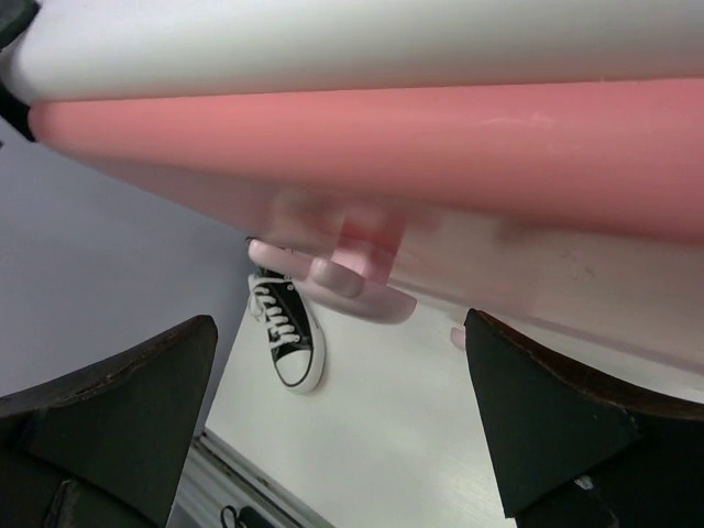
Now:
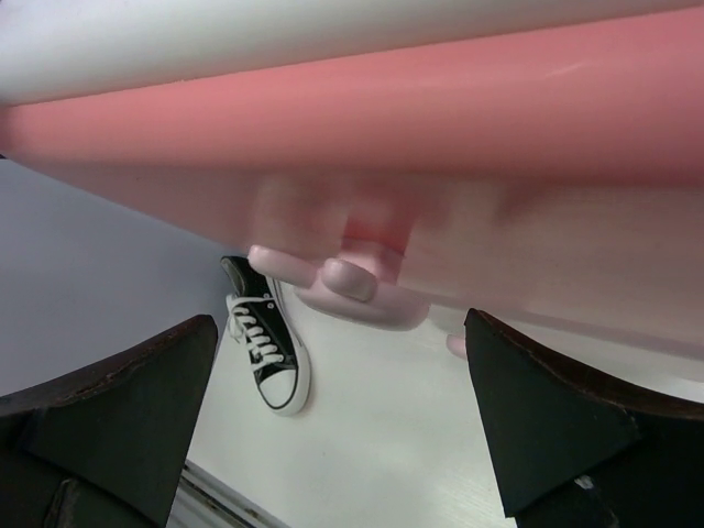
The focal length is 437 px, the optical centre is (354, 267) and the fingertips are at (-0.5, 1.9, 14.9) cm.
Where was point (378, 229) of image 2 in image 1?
[371, 231]
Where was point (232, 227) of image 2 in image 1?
[249, 218]
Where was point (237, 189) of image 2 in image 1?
[248, 191]
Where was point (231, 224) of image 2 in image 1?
[247, 217]
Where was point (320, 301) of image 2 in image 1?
[312, 294]
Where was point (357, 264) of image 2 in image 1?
[343, 263]
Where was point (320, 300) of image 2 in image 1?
[312, 293]
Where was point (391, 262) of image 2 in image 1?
[382, 260]
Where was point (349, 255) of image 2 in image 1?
[342, 253]
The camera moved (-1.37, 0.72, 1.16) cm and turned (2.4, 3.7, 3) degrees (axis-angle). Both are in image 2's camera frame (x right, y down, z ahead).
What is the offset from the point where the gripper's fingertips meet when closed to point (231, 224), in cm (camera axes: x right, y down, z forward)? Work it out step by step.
Match in image 1: (247, 217)
Lens distortion: small
Without the rotation = (247, 217) rotated by (-2.4, -3.7, -3) degrees = (215, 241)
Disparity in y = 241 - 224 = 17 px
Pixels from centre = 241 - 267 = -26 px
Depth = (focal length * move down - pixels from centre * move ahead) / disparity = (437 * 0.72 - (-26) * 1.16) / 17 = (314.64 - (-30.16)) / 17 = 344.8 / 17 = 20.3 cm
Right of the camera = (x - centre x) * depth / focal length = (231 - 354) * 20.3 / 437 = -5.7 cm
Down from the camera = (y - centre y) * depth / focal length = (224 - 267) * 20.3 / 437 = -2.0 cm
From the fingertips = (right, down, depth) - fingertips = (-5.7, -2.0, 20.3) - (-0.5, 1.9, 14.9) = (-5.2, -3.9, 5.4) cm
Would closing now pinch that exact spot? no
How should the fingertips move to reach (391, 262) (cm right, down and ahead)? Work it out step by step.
Match in image 1: (382, 260)
Lens distortion: small
Without the rotation = (382, 260) rotated by (-2.4, -3.7, -3) degrees = (354, 278)
Disparity in x = 354 - 391 = -37 px
Pixels from centre = 354 - 354 = 0 px
Depth = (focal length * move right - pixels from centre * move ahead) / disparity = (437 * (-1.37) - 0 * 1.16) / (-37) = (-598.69 - 0) / (-37) = -598.69 / (-37) = 16.2 cm
Right of the camera = (x - centre x) * depth / focal length = (391 - 354) * 16.2 / 437 = 1.4 cm
Down from the camera = (y - centre y) * depth / focal length = (262 - 267) * 16.2 / 437 = -0.2 cm
From the fingertips = (right, down, depth) - fingertips = (1.4, -0.2, 16.2) - (-0.5, 1.9, 14.9) = (1.9, -2.1, 1.3) cm
Would closing now pinch that exact spot? no
